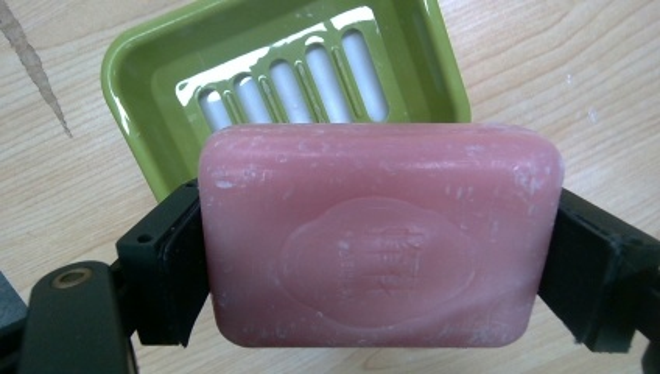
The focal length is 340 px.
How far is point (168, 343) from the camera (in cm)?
7.1
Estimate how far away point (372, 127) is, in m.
0.071
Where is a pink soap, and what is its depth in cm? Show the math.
Location: (379, 222)
Endpoints: (206, 236), (550, 236)
Size in the image = 550 − 206 = 344 px
Real size ≈ 7.4 cm
Depth = focal length × real size / size in the image = 340 × 7.4 / 344 = 7.3 cm
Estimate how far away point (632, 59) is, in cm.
16.8
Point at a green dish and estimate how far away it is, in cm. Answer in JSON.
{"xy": [184, 58], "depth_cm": 14.1}
